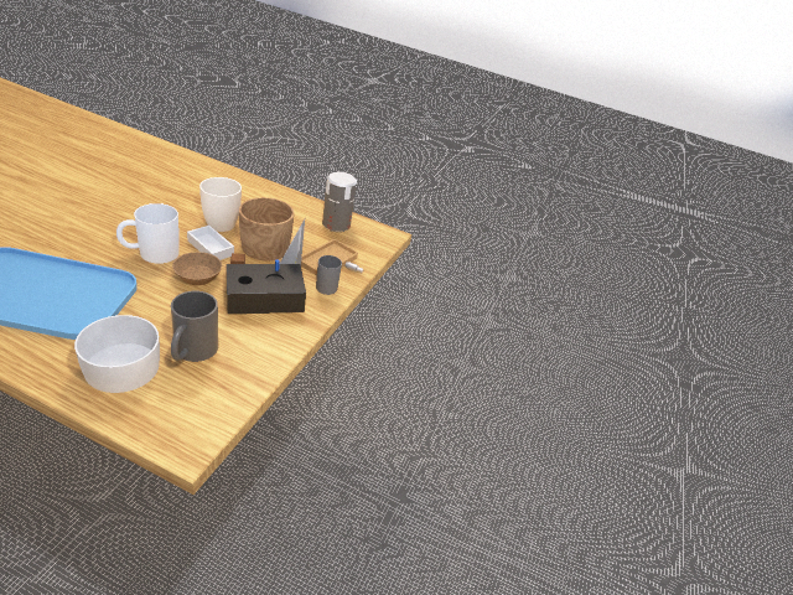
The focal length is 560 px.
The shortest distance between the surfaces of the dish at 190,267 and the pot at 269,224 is 7.0 cm.
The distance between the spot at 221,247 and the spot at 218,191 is 14.3 cm.
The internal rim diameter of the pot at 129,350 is 10.8 cm.
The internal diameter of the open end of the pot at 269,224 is 10.1 cm.
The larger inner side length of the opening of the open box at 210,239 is 8.5 cm.
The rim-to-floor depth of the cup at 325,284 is 5.9 cm.
